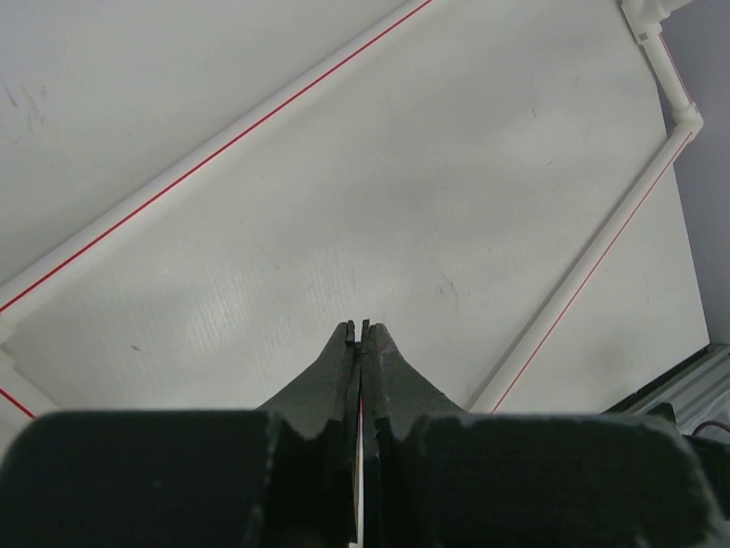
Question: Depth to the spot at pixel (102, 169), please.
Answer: Around 34.2 centimetres.

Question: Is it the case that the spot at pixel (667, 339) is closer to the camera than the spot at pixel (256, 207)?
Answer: Nope.

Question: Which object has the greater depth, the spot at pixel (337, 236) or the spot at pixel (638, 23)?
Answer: The spot at pixel (638, 23).

